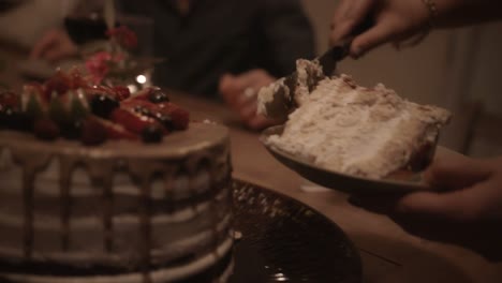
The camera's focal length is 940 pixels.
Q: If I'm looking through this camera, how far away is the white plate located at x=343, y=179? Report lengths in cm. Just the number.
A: 83.0
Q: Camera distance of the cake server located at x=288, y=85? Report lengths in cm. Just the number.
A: 96.0
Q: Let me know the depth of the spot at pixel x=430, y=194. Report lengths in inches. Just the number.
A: 31.5
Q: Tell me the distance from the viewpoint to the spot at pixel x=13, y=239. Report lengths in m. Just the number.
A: 0.788
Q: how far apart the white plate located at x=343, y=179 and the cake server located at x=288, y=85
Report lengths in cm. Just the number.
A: 16.5
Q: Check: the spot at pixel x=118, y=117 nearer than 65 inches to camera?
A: Yes
